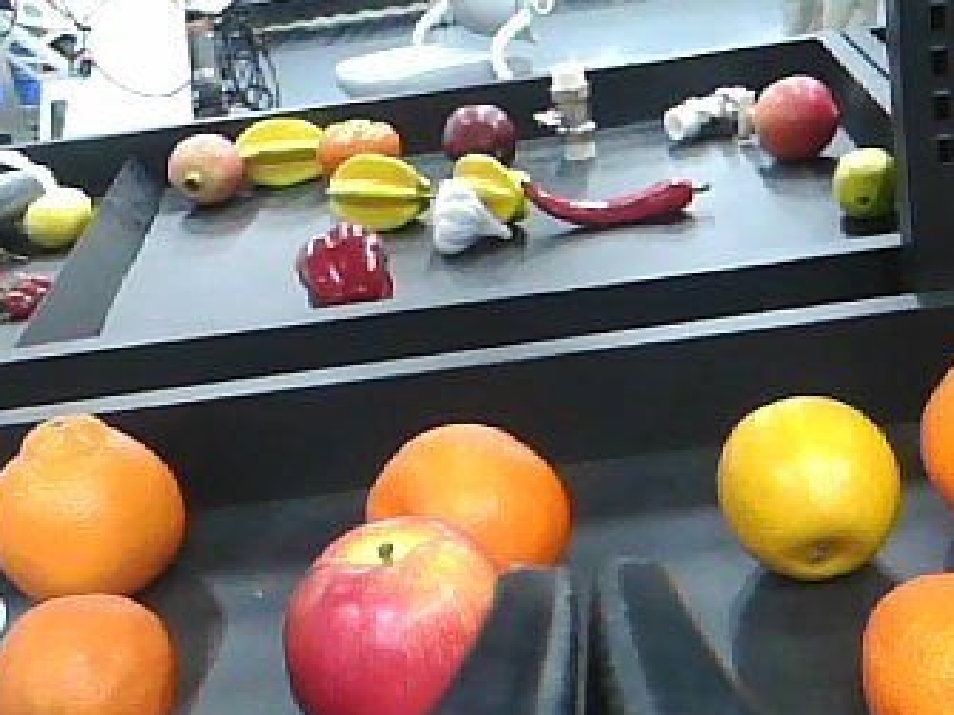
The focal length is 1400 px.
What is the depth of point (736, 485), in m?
0.66
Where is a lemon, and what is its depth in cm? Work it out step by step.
Location: (810, 474)
Edges: (780, 399), (839, 575)
Span in pixels = √((839 - 780)² + (575 - 399)²) = 186 px
Real span ≈ 8.6 cm
Distance from the camera = focal length · real span / span in pixels = 1400 · 8.6 / 186 = 64.7 cm
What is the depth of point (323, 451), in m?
0.82
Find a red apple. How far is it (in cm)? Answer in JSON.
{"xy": [391, 605], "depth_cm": 54.6}
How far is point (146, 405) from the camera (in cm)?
80.8
